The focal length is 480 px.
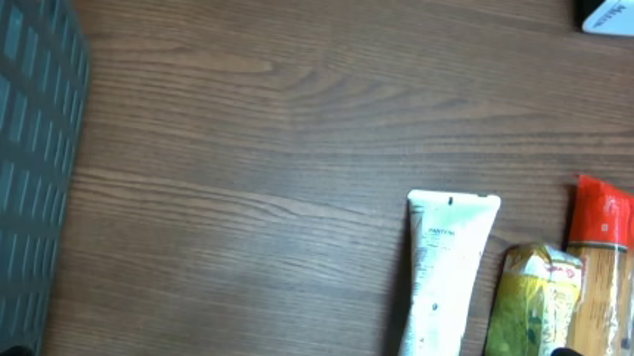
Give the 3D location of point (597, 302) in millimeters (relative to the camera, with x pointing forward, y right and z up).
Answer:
(404, 232, -103)

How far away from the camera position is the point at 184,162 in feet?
1.342

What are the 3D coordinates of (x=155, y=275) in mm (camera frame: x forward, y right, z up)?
(388, -136, -82)

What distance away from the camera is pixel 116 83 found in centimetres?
41.1

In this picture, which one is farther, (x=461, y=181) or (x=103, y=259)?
(x=461, y=181)

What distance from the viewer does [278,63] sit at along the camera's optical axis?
1.444ft

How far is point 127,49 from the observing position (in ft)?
1.373

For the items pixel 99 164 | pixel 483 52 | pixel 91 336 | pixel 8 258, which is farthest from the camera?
pixel 483 52

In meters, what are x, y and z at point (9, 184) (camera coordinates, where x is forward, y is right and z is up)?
(0.236, -0.159, -0.003)

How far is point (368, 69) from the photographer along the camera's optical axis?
45.4cm

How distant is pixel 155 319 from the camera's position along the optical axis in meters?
0.381

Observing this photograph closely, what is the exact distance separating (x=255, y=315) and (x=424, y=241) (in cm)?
15.4

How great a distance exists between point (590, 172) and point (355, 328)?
27.3 cm

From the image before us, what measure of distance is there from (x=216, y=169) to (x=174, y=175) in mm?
37

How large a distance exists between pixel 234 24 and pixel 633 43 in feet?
1.311

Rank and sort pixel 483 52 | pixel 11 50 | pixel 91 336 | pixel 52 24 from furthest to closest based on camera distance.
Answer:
1. pixel 483 52
2. pixel 91 336
3. pixel 52 24
4. pixel 11 50

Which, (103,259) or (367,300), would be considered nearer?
(103,259)

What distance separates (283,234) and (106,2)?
261 millimetres

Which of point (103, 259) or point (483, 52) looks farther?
point (483, 52)

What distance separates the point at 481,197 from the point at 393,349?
149mm

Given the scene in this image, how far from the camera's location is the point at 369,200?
1.414ft

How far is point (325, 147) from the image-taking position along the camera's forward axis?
17.05 inches

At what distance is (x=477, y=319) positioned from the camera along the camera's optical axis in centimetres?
42.8
